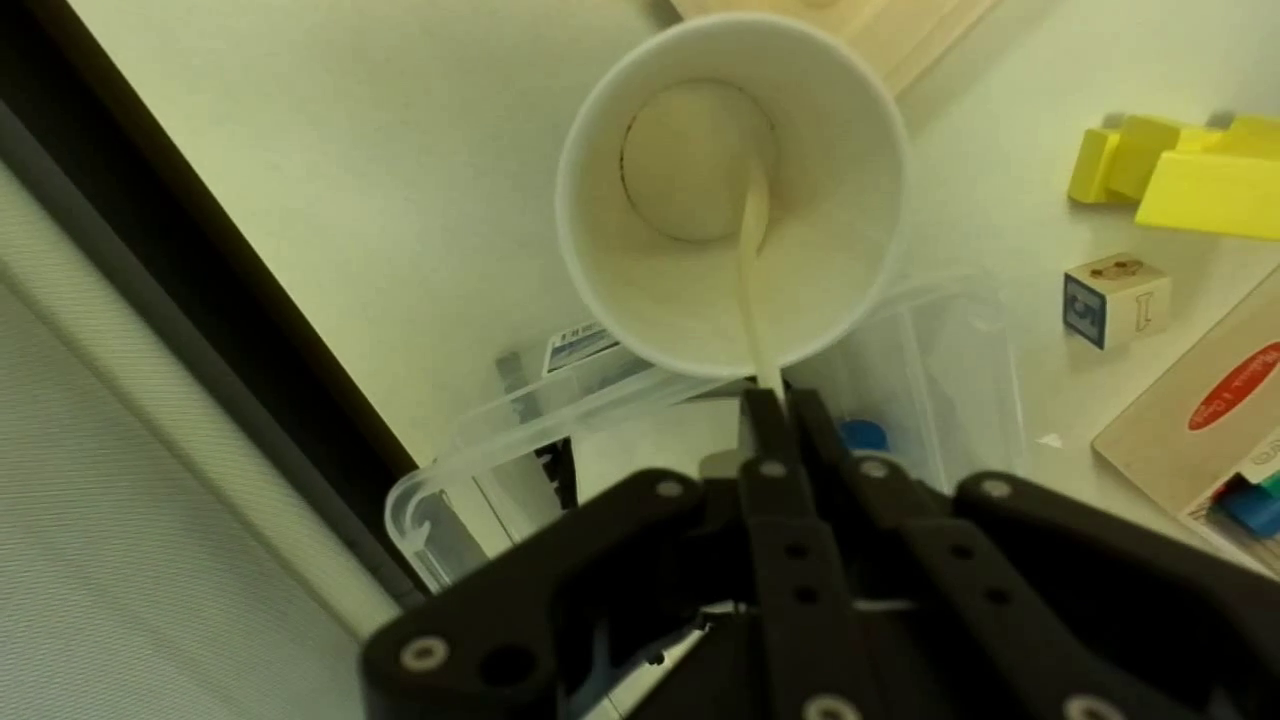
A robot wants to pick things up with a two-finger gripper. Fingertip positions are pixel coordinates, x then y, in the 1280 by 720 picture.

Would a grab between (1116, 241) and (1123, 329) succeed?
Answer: Yes

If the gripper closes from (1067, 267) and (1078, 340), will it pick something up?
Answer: Yes

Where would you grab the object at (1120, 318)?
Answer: [[1091, 235], [1094, 353]]

